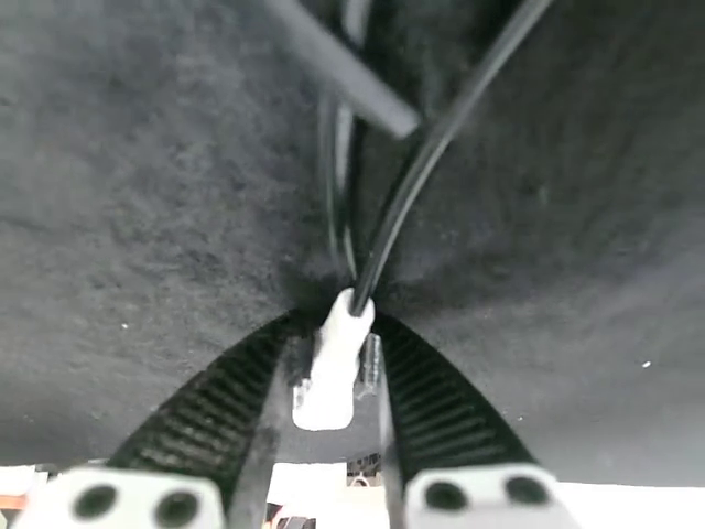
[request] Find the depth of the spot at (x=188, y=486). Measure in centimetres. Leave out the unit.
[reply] 7.6
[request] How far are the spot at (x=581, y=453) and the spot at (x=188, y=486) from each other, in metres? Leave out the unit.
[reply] 0.213
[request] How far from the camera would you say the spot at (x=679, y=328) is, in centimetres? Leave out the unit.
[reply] 12.4
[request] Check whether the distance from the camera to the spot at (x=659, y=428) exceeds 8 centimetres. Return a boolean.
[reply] True
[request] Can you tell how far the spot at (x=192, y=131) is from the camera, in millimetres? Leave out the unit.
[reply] 72
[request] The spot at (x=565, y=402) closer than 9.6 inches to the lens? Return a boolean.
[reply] True
